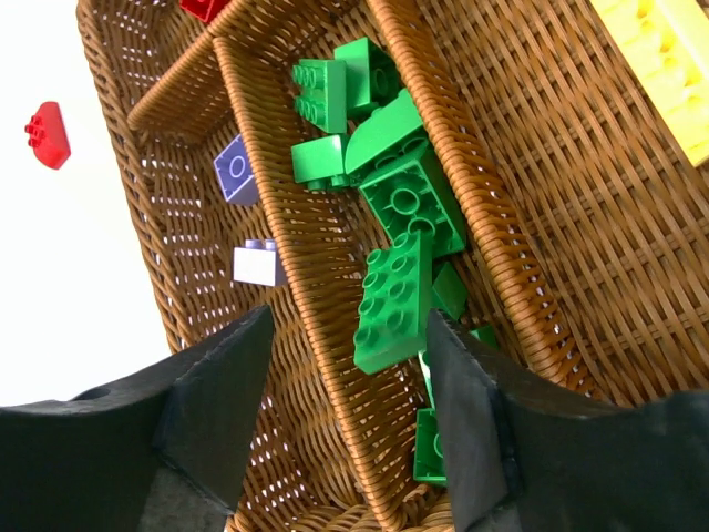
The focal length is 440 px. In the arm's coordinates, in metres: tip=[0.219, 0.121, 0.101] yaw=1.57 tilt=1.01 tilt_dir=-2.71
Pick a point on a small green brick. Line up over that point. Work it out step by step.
Small green brick: at (321, 104)
Going straight down, the gripper lands at: (384, 311)
Error right in the picture ≈ -0.046 m
Error up in the picture ≈ 0.096 m
Picture right, in the arm's axes = (cos(yaw), sin(yaw)) = (cos(1.57), sin(1.57)) = (0.001, 1.000)
Picture up, in the arm's axes = (-sin(yaw), cos(yaw)) = (-1.000, 0.001)
Move = error right × picture right + error up × picture up = -0.046 × (0.001, 1.000) + 0.096 × (-1.000, 0.001) = (-0.096, -0.046) m
New position = tip + move = (0.219, 0.121) + (-0.096, -0.046) = (0.123, 0.075) m
Length of the move = √((-0.096)² + (-0.046)²) = 0.106 m
Already lined up (within 0.02 m)? 0.106 ≥ 0.02, so no
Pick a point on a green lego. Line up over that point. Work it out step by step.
Green lego: at (394, 307)
Going straight down, the gripper lands at: (384, 311)
Error right in the picture ≈ 0.003 m
Error up in the picture ≈ 0.002 m
Picture right, in the arm's axes = (cos(yaw), sin(yaw)) = (cos(1.57), sin(1.57)) = (0.001, 1.000)
Picture up, in the arm's axes = (-sin(yaw), cos(yaw)) = (-1.000, 0.001)
Move = error right × picture right + error up × picture up = 0.003 × (0.001, 1.000) + 0.002 × (-1.000, 0.001) = (-0.002, 0.003) m
New position = tip + move = (0.219, 0.121) + (-0.002, 0.003) = (0.217, 0.124) m
Length of the move = √((-0.002)² + 0.003²) = 0.004 m
Already lined up (within 0.02 m)? 0.004 < 0.02, so yes
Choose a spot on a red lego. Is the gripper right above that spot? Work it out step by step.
Red lego: at (45, 128)
Going straight down, the gripper lands at: (384, 311)
Error right in the picture ≈ -0.402 m
Error up in the picture ≈ 0.153 m
Picture right, in the arm's axes = (cos(yaw), sin(yaw)) = (cos(1.57), sin(1.57)) = (0.001, 1.000)
Picture up, in the arm's axes = (-sin(yaw), cos(yaw)) = (-1.000, 0.001)
Move = error right × picture right + error up × picture up = -0.402 × (0.001, 1.000) + 0.153 × (-1.000, 0.001) = (-0.153, -0.402) m
New position = tip + move = (0.219, 0.121) + (-0.153, -0.402) = (0.066, -0.281) m
Length of the move = √((-0.153)² + (-0.402)²) = 0.430 m
Lined up (within 0.02 m)? 0.430 ≥ 0.02, so no
